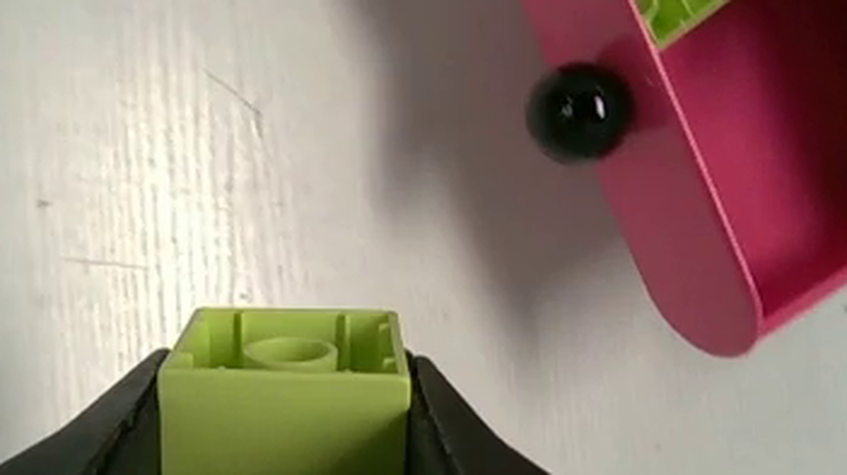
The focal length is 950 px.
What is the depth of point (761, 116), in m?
0.323
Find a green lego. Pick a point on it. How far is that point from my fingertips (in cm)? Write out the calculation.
Where the fingertips would meet: at (291, 375), depth ≈ 14.9 cm
Green lego: at (285, 406), depth ≈ 11.7 cm
Forward = object depth - fingertip depth = 11.7 - 14.9 = -3.2 cm
Right of the fingertips ≈ 0.1 cm
Down from the fingertips ≈ 0.0 cm
Distance = √(forward² + right² + down²) = √((-3.2)² + 0.1² + 0.0²) = 3.2 cm
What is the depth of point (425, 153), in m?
0.354
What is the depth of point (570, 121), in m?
0.274
